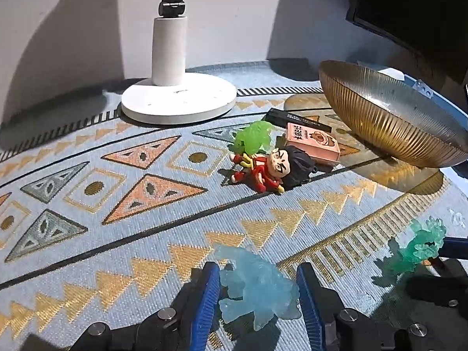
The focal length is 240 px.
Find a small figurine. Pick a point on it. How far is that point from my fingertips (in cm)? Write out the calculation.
Where the fingertips would meet: pixel (255, 269), depth: about 13.1 cm
Small figurine: pixel (288, 167), depth: about 18.8 cm
Forward = object depth - fingertip depth = 18.8 - 13.1 = 5.7 cm
Right of the fingertips: about 2.5 cm
Down from the fingertips: about -6.6 cm
Distance = sqrt(forward^2 + right^2 + down^2) = sqrt(5.7^2 + 2.5^2 + (-6.6)^2) = 9.1 cm
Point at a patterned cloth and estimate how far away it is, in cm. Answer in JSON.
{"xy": [85, 223], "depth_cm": 14.6}
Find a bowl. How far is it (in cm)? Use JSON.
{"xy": [387, 114], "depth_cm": 20.1}
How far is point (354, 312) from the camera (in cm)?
7.5
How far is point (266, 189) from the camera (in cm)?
19.7
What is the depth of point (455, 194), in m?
0.261
